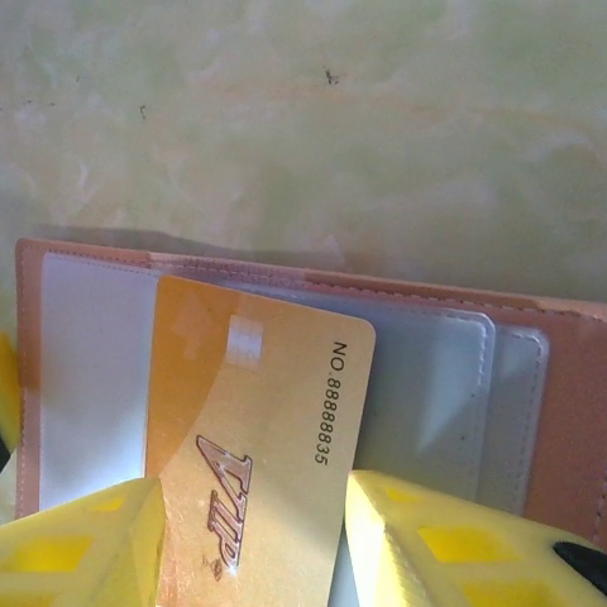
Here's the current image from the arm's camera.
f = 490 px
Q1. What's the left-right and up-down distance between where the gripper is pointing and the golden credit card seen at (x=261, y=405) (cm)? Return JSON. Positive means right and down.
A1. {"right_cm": 0.2, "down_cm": -0.1}

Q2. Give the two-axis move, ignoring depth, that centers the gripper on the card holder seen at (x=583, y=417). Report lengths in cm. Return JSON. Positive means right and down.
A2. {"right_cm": 5.5, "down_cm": -2.1}

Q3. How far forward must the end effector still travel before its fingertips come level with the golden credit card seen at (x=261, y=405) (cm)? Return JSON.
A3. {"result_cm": 2.7}

